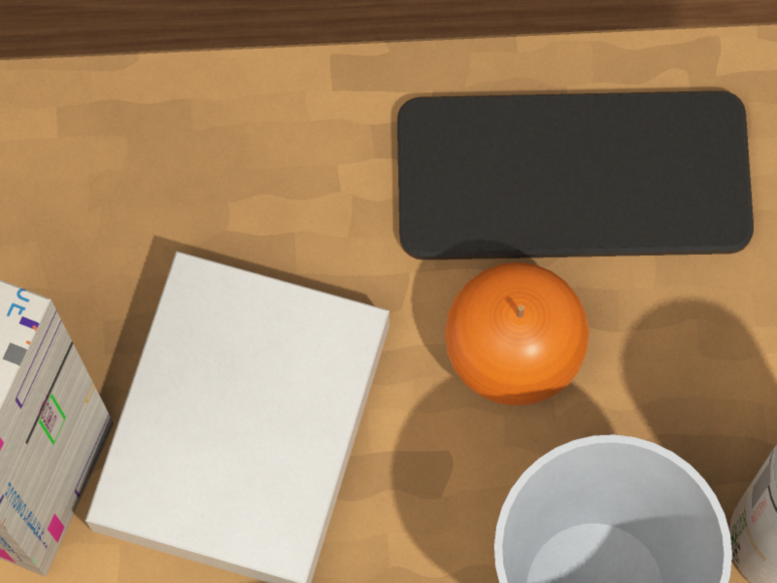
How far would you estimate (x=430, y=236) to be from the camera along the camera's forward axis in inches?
39.69

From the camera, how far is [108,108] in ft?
3.400

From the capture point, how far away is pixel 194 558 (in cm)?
96.6

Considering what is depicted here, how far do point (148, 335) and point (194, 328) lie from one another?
0.020 metres

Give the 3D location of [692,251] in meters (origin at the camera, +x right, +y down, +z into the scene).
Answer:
(0.133, -0.018, 1.007)

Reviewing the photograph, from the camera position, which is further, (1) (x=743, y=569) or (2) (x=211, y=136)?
(2) (x=211, y=136)

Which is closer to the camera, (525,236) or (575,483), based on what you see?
(575,483)

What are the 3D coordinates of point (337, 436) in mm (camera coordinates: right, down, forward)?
(-21, 61, 965)

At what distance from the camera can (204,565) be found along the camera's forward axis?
97.4 centimetres

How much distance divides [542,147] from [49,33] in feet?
3.212

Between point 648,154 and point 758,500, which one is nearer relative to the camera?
point 758,500

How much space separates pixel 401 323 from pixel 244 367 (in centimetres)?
7.6

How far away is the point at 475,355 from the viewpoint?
952 millimetres

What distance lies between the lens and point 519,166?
1.017 m

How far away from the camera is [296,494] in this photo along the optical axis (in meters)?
0.958

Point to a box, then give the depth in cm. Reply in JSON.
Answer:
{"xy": [239, 422], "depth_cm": 96.7}

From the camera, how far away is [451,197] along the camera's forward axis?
1.013 meters

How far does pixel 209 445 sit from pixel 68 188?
0.143 meters
